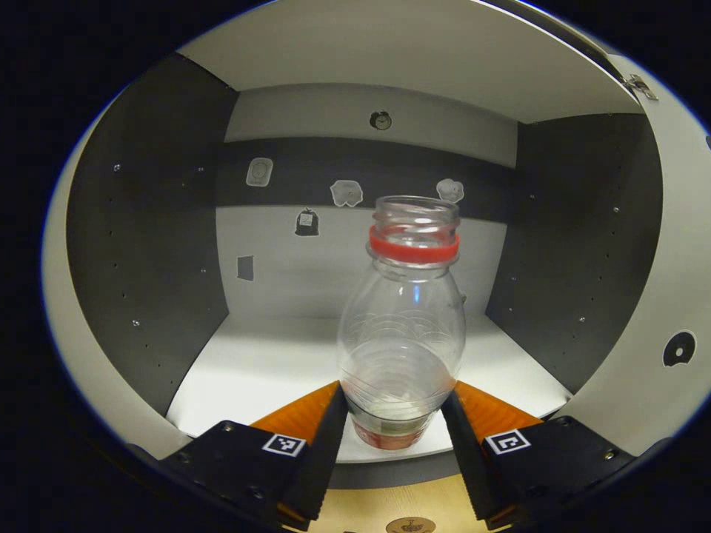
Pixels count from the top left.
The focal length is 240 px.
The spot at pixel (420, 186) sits 32.9 centimetres from the camera.
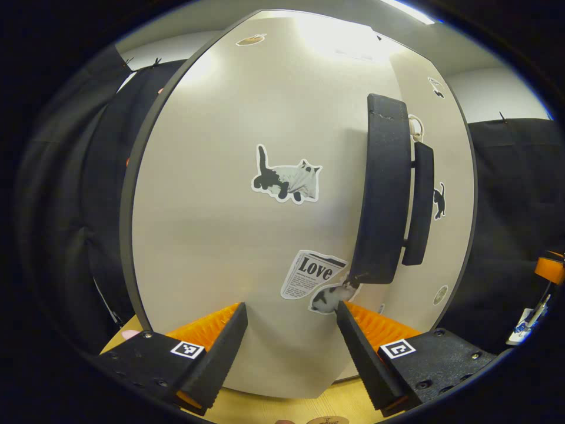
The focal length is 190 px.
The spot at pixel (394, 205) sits 10.6 centimetres from the camera.
